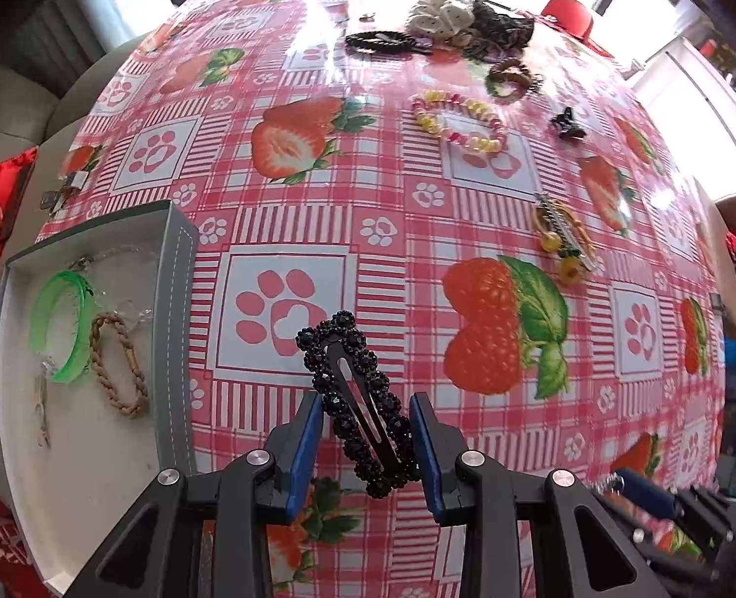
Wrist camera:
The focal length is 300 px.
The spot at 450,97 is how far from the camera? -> 19.6 cm
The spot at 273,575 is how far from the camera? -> 11.1 cm
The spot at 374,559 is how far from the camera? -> 11.9 cm
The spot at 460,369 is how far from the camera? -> 14.7 cm
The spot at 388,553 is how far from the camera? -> 12.0 cm
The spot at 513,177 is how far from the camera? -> 18.2 cm
